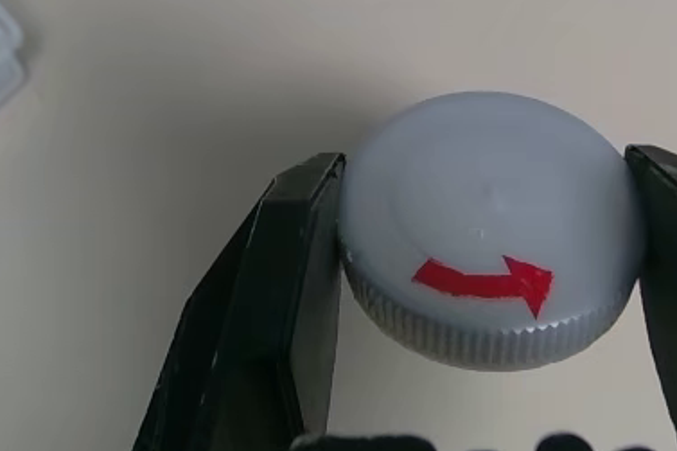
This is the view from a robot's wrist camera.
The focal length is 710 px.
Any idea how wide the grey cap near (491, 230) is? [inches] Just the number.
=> 1.9
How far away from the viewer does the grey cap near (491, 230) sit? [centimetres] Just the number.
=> 10.8
